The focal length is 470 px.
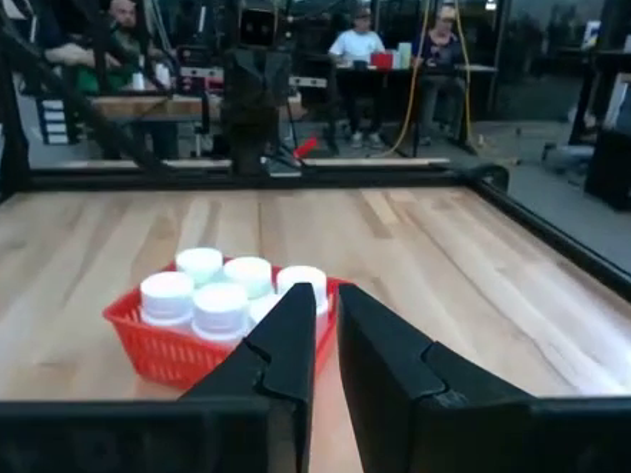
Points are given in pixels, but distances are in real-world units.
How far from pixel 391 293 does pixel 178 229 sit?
288 millimetres

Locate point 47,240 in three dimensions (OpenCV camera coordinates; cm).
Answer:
(-32.2, 0.5, 54.3)

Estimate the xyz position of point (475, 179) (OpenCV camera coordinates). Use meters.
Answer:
(0.264, -0.095, 0.783)

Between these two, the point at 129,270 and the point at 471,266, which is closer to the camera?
the point at 129,270

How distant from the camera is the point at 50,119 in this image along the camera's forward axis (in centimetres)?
169.6

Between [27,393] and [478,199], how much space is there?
64.7 centimetres

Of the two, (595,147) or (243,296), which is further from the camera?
(595,147)

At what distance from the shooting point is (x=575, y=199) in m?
3.658

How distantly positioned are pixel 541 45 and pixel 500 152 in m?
1.231

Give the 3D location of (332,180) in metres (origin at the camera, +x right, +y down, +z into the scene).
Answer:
(0.027, -0.092, 0.770)

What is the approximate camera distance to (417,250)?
558mm

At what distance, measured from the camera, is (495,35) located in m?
4.853

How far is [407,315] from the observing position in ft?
1.408

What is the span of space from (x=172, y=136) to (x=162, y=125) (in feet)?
0.181

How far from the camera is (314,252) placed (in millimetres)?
543

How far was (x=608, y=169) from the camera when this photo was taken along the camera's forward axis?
357.5cm

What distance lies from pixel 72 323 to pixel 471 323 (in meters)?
0.350

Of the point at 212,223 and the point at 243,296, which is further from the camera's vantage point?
the point at 212,223

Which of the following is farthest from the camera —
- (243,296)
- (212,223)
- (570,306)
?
(212,223)

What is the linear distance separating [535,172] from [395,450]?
4.782 metres

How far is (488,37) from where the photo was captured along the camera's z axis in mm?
4859

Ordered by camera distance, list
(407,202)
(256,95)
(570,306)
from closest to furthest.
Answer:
(570,306)
(256,95)
(407,202)

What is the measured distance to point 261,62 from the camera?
536 mm
